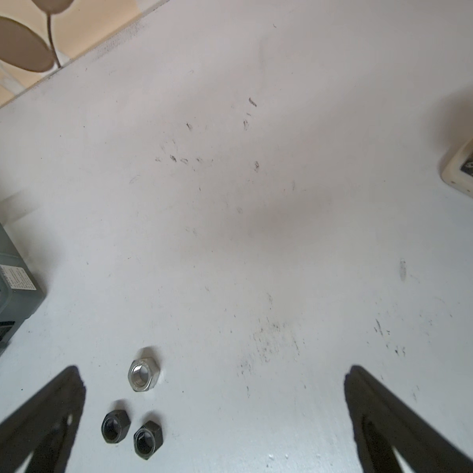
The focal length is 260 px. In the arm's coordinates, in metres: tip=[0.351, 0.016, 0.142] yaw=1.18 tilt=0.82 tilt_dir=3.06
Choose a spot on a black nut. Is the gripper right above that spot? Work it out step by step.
Black nut: at (148, 437)
Spot straight below the gripper: (263, 349)
Gap right in the image ≈ -0.101 m
Gap up in the image ≈ -0.069 m
Image right, in the arm's axes = (cos(yaw), sin(yaw)) = (cos(1.18), sin(1.18)) = (0.381, 0.925)
Image up, in the arm's axes = (-sin(yaw), cos(yaw)) = (-0.925, 0.381)
Move = gap right × image right + gap up × image up = -0.101 × (0.381, 0.925) + (-0.069) × (-0.925, 0.381) = (0.025, -0.120) m
Target = tip + move = (0.351, 0.016) + (0.025, -0.120) = (0.376, -0.104) m
Distance to move = √(0.025² + (-0.120)²) = 0.123 m
Lined up (within 0.02 m)? 0.123 ≥ 0.02, so no
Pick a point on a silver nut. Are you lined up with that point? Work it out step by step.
Silver nut: at (143, 371)
Spot straight below the gripper: (263, 349)
Gap right in the image ≈ -0.110 m
Gap up in the image ≈ -0.022 m
Image right, in the arm's axes = (cos(yaw), sin(yaw)) = (cos(1.18), sin(1.18)) = (0.381, 0.925)
Image up, in the arm's axes = (-sin(yaw), cos(yaw)) = (-0.925, 0.381)
Move = gap right × image right + gap up × image up = -0.110 × (0.381, 0.925) + (-0.022) × (-0.925, 0.381) = (-0.022, -0.110) m
Target = tip + move = (0.351, 0.016) + (-0.022, -0.110) = (0.329, -0.094) m
Distance to move = √((-0.022)² + (-0.110)²) = 0.112 m
Lined up (within 0.02 m)? 0.112 ≥ 0.02, so no
